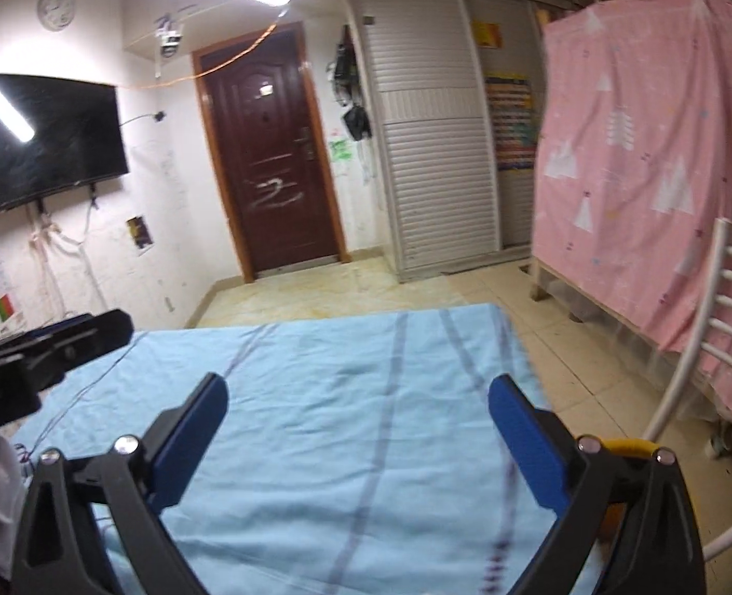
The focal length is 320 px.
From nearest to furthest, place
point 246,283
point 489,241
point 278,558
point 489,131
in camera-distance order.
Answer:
point 278,558, point 489,131, point 489,241, point 246,283

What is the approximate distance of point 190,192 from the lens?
7.285 feet

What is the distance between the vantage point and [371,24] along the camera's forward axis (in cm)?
138.4

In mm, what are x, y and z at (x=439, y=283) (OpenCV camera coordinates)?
(478, -92, 2046)

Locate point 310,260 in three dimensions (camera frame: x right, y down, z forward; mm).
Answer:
(-471, -310, 2672)

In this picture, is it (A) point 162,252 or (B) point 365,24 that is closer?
(B) point 365,24

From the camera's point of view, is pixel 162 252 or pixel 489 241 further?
pixel 489 241

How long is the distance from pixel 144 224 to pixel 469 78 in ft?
7.259

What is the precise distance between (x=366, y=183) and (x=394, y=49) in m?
1.092

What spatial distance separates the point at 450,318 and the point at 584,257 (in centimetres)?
122.3

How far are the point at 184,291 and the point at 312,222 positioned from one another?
1150 millimetres

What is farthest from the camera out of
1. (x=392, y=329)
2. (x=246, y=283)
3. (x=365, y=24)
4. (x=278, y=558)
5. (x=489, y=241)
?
(x=246, y=283)

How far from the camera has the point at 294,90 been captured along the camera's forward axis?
2.051 m

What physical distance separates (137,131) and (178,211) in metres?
0.743

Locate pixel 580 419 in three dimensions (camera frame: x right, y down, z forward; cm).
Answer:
(78.0, 44.5, 90.7)

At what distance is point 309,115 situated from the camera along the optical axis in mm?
2152

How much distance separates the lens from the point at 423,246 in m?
2.050

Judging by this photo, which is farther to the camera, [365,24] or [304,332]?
[365,24]

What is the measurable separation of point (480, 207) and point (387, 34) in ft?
4.180

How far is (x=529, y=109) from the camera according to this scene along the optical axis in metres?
1.739

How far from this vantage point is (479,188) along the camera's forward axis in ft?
6.281

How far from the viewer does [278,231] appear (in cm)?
253.0

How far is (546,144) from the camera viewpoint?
126.2cm
